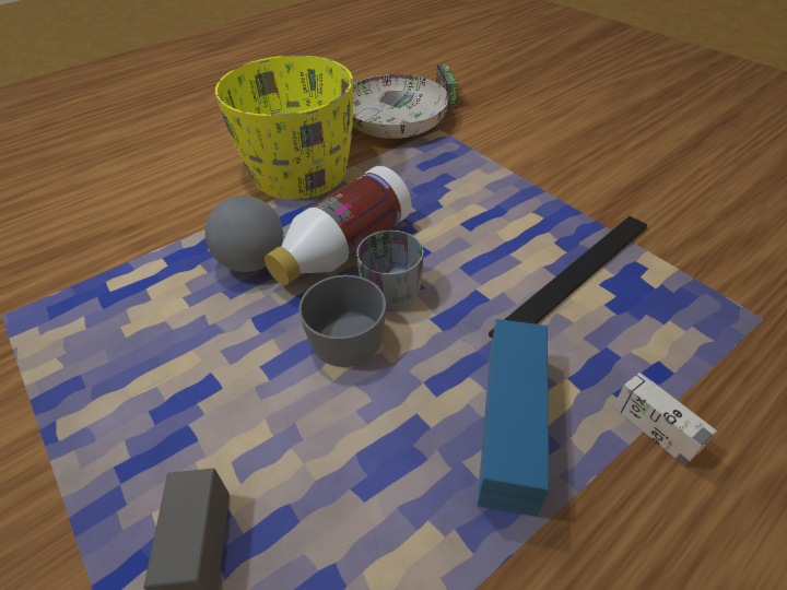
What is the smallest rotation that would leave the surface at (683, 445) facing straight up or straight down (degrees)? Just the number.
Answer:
90
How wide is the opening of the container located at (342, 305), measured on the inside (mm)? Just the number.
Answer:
61
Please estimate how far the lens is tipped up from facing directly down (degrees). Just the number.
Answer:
44
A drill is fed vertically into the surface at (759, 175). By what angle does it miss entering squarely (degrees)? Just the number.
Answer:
0
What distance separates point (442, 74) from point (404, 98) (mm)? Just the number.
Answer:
56
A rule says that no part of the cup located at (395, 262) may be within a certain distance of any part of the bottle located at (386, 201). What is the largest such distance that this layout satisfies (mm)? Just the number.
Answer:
15
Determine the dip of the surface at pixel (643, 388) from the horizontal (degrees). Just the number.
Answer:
1
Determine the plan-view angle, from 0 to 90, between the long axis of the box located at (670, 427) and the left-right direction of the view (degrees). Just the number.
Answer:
54
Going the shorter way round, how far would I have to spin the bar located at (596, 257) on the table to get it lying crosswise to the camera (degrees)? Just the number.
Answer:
43
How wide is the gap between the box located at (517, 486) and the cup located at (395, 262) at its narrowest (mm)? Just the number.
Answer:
76
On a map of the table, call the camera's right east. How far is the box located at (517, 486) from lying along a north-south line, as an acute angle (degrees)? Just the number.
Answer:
12
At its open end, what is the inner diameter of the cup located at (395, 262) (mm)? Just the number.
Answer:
52
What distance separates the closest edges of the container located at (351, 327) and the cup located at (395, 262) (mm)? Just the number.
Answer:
4
